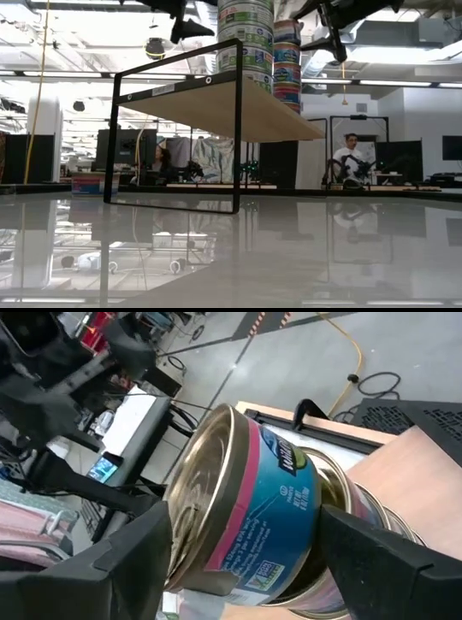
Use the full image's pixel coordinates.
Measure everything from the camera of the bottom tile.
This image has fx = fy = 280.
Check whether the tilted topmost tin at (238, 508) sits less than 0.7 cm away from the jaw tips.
Nope.
